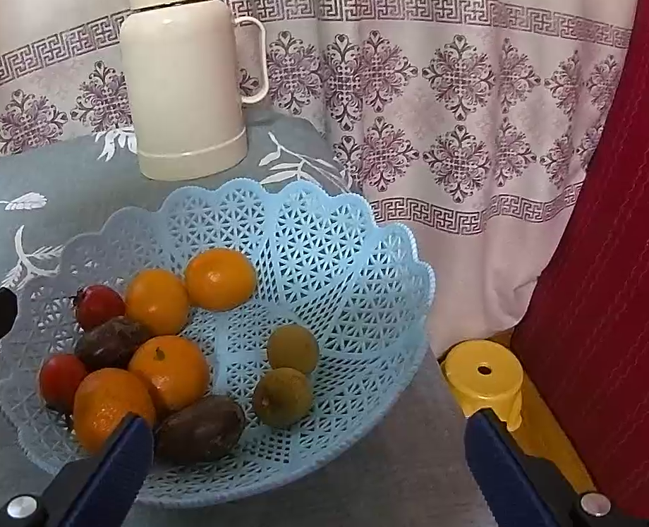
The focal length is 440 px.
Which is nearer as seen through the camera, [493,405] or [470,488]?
[470,488]

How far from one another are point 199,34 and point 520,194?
0.715 meters

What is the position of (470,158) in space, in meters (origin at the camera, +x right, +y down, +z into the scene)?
(0.264, -0.192, 0.740)

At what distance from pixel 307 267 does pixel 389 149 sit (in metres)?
0.571

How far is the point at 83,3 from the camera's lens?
19.58 inches

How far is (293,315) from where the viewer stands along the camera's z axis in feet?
0.834

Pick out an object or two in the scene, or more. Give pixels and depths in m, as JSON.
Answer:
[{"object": "yellow stool", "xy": [486, 382], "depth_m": 0.919}, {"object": "cream thermos jug", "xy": [186, 64], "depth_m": 0.373}, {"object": "light blue lattice basket", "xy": [348, 269], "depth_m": 0.248}]

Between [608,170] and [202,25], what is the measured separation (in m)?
0.878

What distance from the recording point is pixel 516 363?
3.079 feet

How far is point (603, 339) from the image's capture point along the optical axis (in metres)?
0.815

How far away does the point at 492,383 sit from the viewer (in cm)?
91.3

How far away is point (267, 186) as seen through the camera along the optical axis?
38.5cm

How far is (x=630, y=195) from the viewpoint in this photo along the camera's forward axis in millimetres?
752

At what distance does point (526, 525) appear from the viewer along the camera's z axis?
0.070 meters

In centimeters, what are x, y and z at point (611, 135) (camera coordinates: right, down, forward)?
(64.9, -30.1, 79.9)

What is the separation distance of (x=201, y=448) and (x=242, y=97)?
392 millimetres

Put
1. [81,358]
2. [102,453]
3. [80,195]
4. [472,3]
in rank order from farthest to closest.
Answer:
1. [472,3]
2. [80,195]
3. [81,358]
4. [102,453]

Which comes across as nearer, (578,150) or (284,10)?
(284,10)
